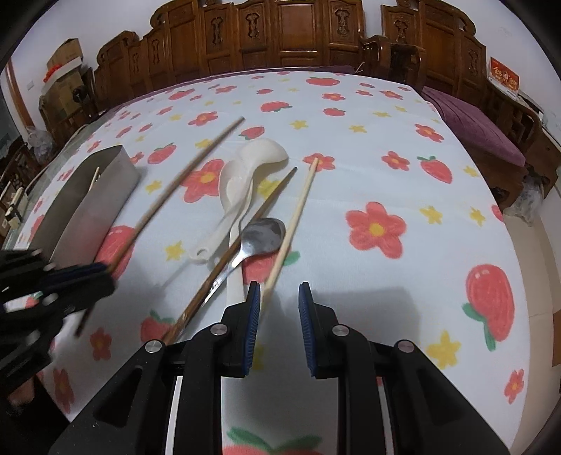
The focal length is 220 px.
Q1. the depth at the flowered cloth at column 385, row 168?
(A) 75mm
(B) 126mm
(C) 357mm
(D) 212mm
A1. (D)

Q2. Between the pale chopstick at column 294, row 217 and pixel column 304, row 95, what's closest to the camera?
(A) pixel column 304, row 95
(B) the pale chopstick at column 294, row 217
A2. (B)

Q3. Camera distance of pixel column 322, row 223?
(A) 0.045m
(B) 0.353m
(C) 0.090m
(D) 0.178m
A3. (D)

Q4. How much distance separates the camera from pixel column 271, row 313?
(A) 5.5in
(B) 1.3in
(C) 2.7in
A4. (A)

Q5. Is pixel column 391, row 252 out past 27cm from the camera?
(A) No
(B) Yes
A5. (A)

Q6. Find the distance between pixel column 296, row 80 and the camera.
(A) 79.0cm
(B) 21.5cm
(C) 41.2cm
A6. (C)

